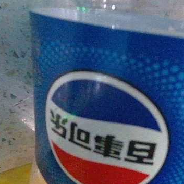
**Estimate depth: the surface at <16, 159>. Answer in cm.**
9.2 centimeters

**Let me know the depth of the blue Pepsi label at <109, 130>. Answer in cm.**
4.8 centimeters

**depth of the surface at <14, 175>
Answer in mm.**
76 millimeters

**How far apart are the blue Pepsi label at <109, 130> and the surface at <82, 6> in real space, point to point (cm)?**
5.0 centimeters

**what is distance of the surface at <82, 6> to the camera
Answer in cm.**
7.6 centimeters

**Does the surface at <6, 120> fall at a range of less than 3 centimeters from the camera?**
No

